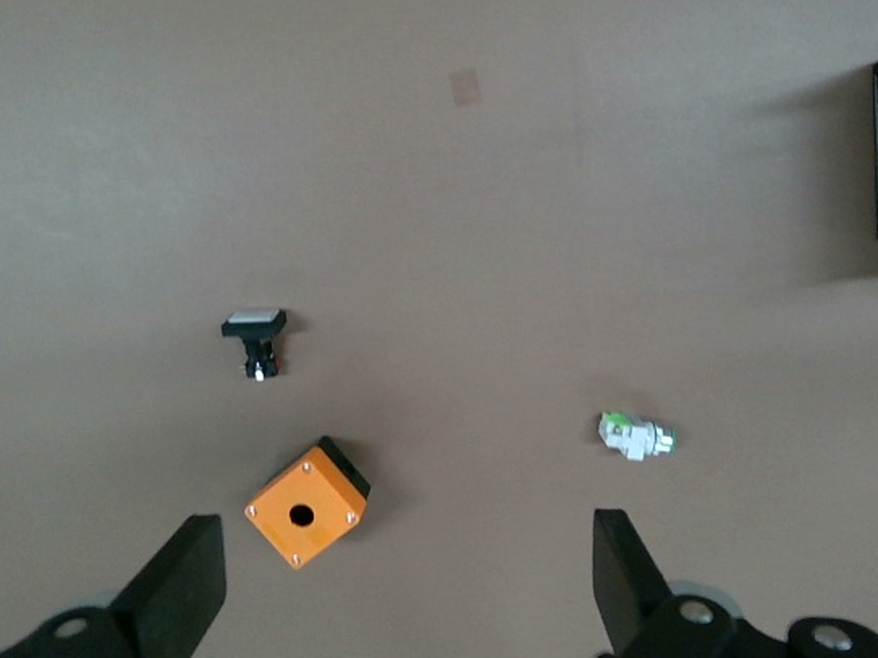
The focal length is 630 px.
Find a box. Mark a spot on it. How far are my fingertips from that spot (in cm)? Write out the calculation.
Where the fingertips would meet: at (412, 526), depth ≈ 16.4 cm
Box: at (304, 503), depth ≈ 53.0 cm
Forward = object depth − fingertip depth = 53.0 − 16.4 = 36.6 cm
Right of the fingertips ≈ -11.4 cm
Down from the fingertips ≈ 11.9 cm
Straight-line distance = √(forward² + right² + down²) = √(36.6² + (-11.4)² + 11.9²) = 40.1 cm
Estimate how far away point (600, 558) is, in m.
0.14
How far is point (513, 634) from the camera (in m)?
0.61
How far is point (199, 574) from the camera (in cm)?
13.7
